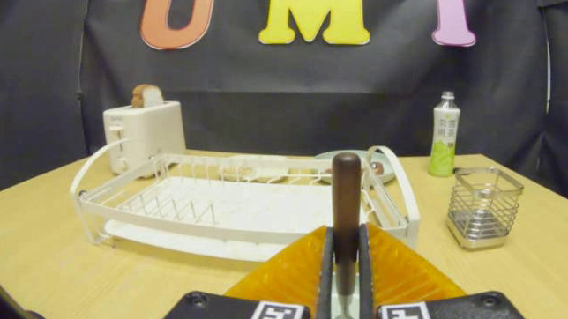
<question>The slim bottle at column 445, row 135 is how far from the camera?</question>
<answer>approximately 54.5 centimeters</answer>
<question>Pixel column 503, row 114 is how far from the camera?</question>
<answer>approximately 77.3 centimeters</answer>
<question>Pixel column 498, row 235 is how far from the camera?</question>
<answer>approximately 27.8 centimeters</answer>
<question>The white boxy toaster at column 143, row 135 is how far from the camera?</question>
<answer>approximately 55.3 centimeters</answer>
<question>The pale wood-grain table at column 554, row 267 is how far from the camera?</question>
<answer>approximately 19.5 centimeters</answer>
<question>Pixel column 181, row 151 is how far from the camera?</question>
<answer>approximately 73.2 centimeters</answer>
